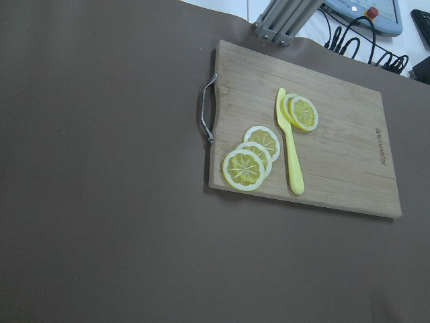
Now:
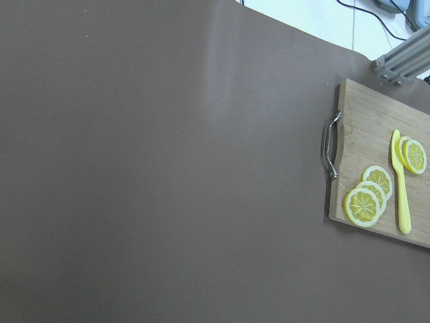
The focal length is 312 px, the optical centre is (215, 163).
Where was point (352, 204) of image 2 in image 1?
[231, 168]
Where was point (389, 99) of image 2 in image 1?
[271, 59]
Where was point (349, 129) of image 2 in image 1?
[226, 91]
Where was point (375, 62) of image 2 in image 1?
[254, 24]
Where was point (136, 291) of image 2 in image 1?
out of view
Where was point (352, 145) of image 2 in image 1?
[230, 106]
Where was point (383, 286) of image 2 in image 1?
[280, 254]
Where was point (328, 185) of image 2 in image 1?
[207, 152]
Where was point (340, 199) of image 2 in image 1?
[217, 164]
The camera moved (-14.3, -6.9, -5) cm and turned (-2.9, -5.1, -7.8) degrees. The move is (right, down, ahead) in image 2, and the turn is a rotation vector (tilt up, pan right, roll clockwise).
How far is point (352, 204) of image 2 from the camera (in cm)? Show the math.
Same point in image 1: (231, 168)
Lens distortion: small
With the camera's turn undone = (231, 168) rotated by (2.9, 5.1, 7.8) degrees = (259, 156)
Parallax in x = 259 - 352 = -93 px
Pixels from centre = 259 - 215 = 44 px
Depth = (focal length * move right - pixels from centre * move ahead) / parallax = (312 * (-14.3) - 44 * (-5)) / (-93) = (-4461.6 - (-220)) / (-93) = -4241.6 / (-93) = 45.6 cm
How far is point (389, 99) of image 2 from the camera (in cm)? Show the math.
Same point in image 1: (271, 59)
Lens distortion: small
With the camera's turn undone = (271, 59) rotated by (2.9, 5.1, 7.8) degrees = (317, 50)
Parallax in x = 317 - 389 = -72 px
Pixels from centre = 317 - 215 = 102 px
Depth = (focal length * move right - pixels from centre * move ahead) / parallax = (312 * (-14.3) - 102 * (-5)) / (-72) = (-4461.6 - (-510)) / (-72) = -3951.6 / (-72) = 54.9 cm
